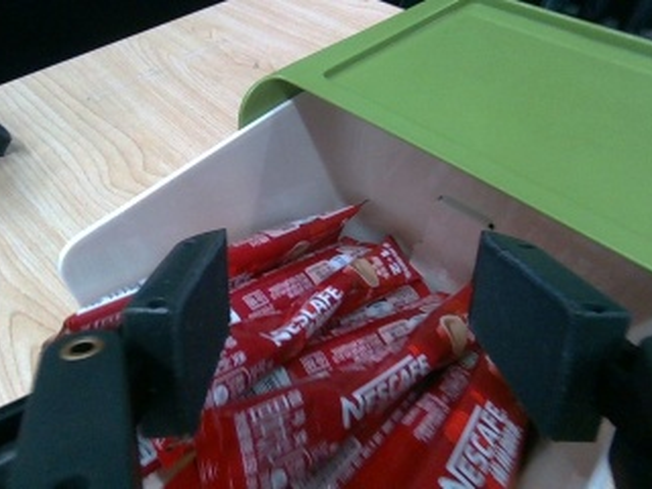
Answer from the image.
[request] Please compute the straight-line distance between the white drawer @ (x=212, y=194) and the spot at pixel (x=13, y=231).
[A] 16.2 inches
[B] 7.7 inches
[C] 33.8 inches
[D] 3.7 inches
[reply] B
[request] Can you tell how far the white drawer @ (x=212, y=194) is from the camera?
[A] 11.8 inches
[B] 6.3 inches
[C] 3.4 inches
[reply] B
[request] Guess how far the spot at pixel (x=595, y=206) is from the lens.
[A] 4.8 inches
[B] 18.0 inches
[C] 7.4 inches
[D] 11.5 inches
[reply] A
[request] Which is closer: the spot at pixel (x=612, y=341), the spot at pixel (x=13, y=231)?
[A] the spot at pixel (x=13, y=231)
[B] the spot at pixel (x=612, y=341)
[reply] B
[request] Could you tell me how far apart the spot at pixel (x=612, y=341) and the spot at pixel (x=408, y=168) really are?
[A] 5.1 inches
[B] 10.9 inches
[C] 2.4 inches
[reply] A
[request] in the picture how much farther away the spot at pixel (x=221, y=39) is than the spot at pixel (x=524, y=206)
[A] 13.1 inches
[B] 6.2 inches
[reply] A
